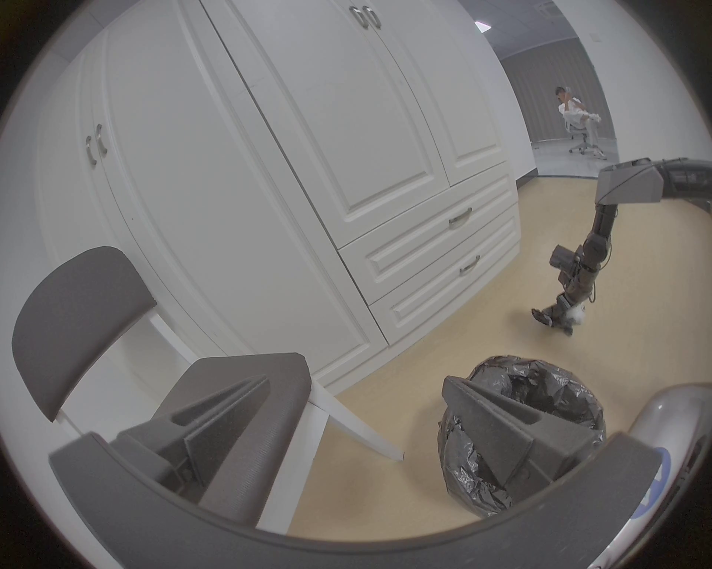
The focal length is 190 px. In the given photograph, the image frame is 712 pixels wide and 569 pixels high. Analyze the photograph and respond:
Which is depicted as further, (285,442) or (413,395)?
(413,395)

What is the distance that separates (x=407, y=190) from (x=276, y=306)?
44.9 cm

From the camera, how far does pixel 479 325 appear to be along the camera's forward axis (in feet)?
1.961

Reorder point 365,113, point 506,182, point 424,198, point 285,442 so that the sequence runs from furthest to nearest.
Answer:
point 506,182
point 424,198
point 365,113
point 285,442

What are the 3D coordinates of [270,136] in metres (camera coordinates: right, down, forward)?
(-0.180, -0.317, 0.325)

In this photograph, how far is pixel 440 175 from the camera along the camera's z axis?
1.593 feet

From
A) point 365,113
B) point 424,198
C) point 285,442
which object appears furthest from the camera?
point 424,198

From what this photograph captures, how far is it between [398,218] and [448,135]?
323 mm

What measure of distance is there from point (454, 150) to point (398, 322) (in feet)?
1.883

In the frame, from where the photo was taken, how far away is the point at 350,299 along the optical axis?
515mm

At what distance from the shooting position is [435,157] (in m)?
0.463

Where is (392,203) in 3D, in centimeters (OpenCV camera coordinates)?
(9.4, -20.9, 46.6)

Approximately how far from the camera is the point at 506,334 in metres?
0.513

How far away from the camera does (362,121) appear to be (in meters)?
0.374

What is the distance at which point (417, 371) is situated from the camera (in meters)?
0.580

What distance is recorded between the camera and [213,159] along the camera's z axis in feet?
0.982

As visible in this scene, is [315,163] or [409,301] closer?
[315,163]

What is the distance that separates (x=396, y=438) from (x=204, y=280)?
24.72 inches

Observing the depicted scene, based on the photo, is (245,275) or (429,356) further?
(429,356)

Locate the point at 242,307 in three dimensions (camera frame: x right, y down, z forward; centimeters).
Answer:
(-27.3, 5.3, 42.3)

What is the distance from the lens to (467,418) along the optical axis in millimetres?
68

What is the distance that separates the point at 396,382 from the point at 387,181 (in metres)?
0.598

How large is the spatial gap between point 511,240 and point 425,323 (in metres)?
0.551
